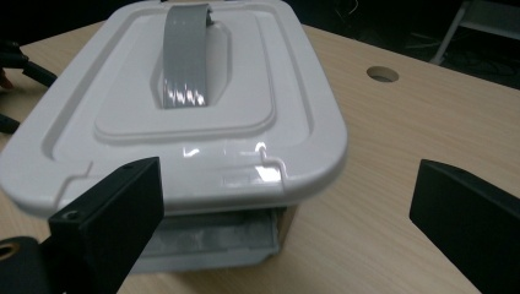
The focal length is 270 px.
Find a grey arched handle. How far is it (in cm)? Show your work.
Pixel: (188, 20)
Opposite edges: (163, 56), (205, 56)
Span in pixels = 205 - 163 = 42 px
True span ≈ 2.6 cm
Distance from the camera = focal length · true span / span in pixels = 270 · 2.6 / 42 = 16.7 cm
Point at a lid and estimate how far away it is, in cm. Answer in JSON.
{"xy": [249, 148], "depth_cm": 14.1}
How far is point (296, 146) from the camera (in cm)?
13.4
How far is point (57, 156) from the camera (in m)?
0.139
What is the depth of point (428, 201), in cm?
8.3
